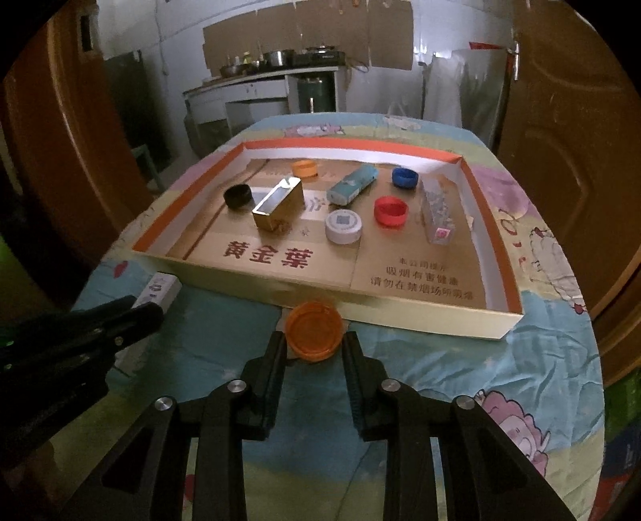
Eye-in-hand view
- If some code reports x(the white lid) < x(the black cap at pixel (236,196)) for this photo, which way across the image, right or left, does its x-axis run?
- left
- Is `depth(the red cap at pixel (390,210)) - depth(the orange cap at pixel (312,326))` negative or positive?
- positive
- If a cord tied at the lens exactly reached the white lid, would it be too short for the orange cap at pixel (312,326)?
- no
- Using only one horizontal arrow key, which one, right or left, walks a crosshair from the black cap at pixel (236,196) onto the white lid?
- right
